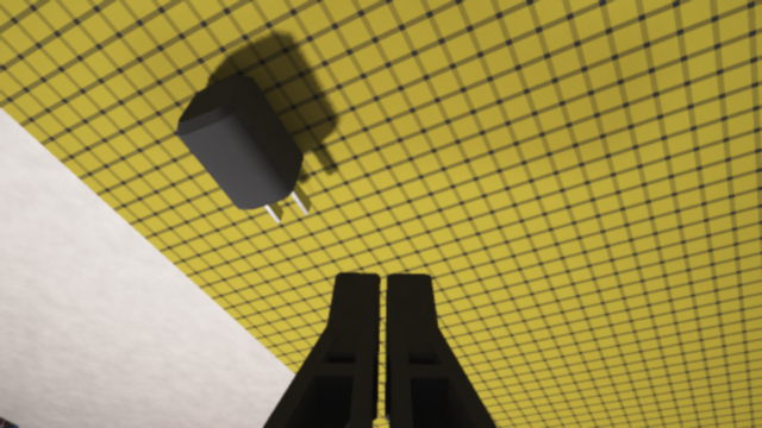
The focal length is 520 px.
offset from gripper axis to the charger:
left 4.5 centimetres, up 1.0 centimetres
point (531, 81) side relative to gripper (left/right):
right
point (37, 67) vs point (642, 131) nearest fingers:
point (642, 131)
jaw tips to the charger forward along the gripper's axis:
7.2 centimetres
point (531, 81) approach-axis distance ahead of gripper:
9.0 centimetres
